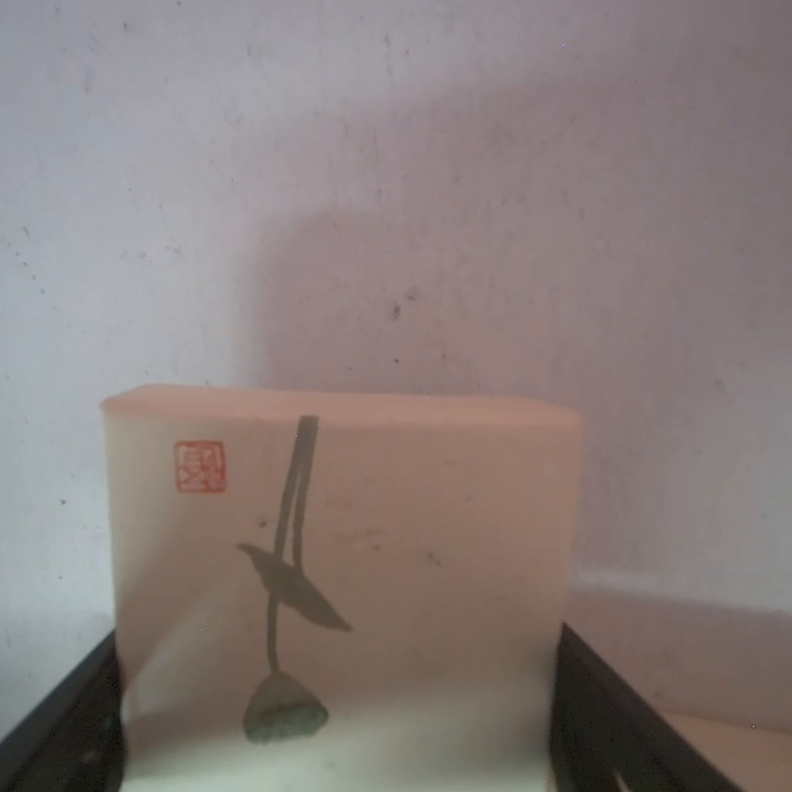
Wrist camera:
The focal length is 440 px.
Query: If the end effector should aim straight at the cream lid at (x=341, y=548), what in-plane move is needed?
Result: 0.0 centimetres to the left, 3.5 centimetres up.
